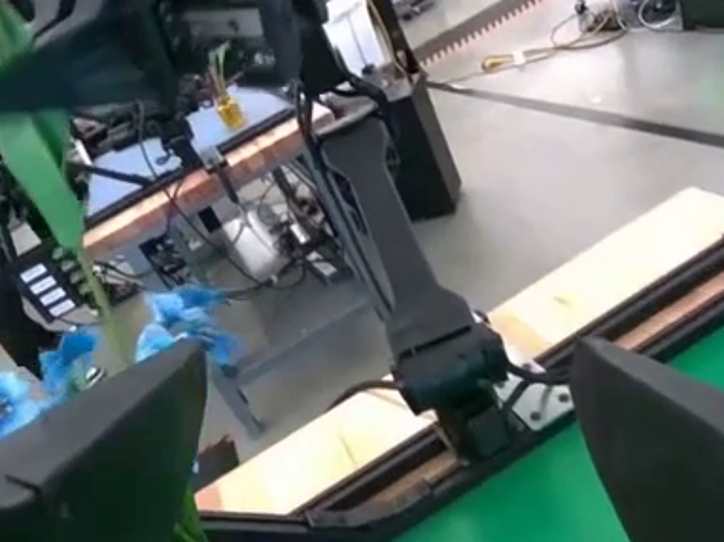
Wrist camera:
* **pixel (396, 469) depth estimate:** 2 ft.
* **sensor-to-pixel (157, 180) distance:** 6 ft.
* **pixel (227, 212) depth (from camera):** 10 ft.
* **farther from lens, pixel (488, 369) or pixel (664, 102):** Pixel (664, 102).
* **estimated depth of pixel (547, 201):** 8 ft.
